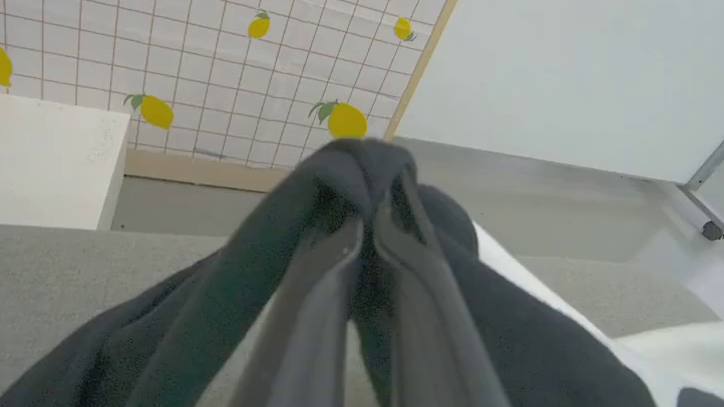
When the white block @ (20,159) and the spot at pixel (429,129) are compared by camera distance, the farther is the spot at pixel (429,129).
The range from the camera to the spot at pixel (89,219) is 24.3 inches.
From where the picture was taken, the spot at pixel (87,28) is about 26.4 inches away.
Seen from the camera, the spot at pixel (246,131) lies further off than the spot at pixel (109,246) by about 19.5 inches.
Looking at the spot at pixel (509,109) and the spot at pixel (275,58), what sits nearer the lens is the spot at pixel (275,58).
